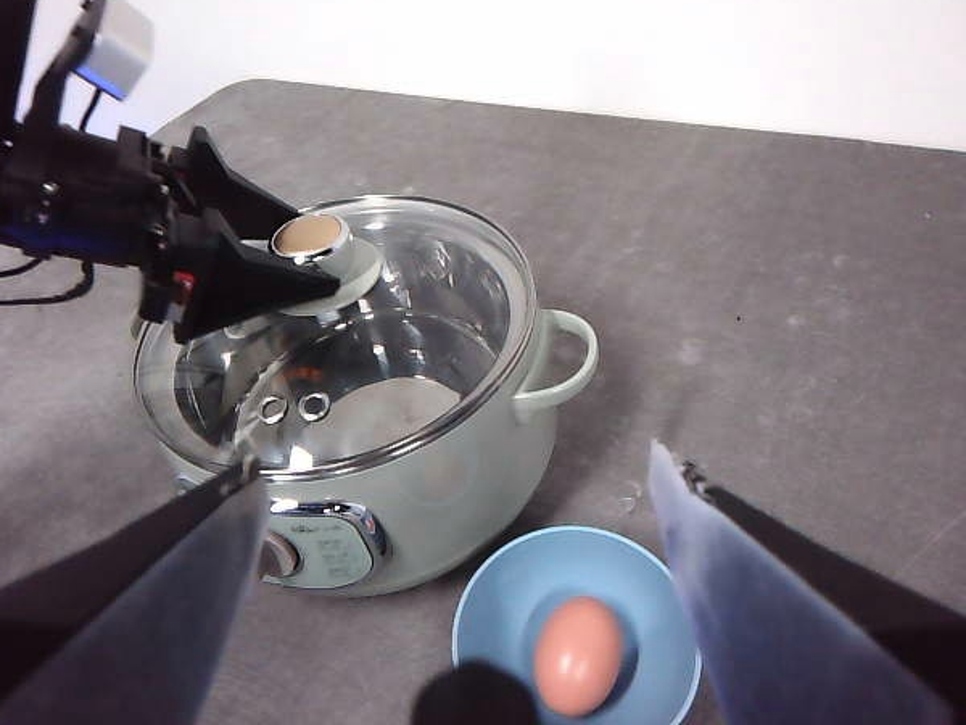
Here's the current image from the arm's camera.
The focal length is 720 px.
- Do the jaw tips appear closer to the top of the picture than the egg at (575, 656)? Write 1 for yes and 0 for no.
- 1.
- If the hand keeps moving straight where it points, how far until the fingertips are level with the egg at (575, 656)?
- 16.4 centimetres ahead.
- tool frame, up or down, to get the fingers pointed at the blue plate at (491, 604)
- To aim directly at the blue plate at (491, 604), the end effector must shift, in its own frame, down.
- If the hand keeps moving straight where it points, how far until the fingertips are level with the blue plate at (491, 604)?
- 19.5 centimetres ahead.
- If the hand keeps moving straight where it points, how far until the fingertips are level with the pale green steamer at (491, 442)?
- 22.0 centimetres ahead.
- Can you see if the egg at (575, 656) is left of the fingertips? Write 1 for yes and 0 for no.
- 0
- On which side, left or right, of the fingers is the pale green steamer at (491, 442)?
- Looks like right.
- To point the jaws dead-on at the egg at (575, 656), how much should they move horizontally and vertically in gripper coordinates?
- To line the gripper up with the egg at (575, 656) in its own frame, it should move 5.6 centimetres to the right and 20.7 centimetres down.
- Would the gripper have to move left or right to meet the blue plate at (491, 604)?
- The blue plate at (491, 604)? right.
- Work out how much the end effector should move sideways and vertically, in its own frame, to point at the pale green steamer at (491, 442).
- Go 1.5 centimetres to the right and 11.8 centimetres down.
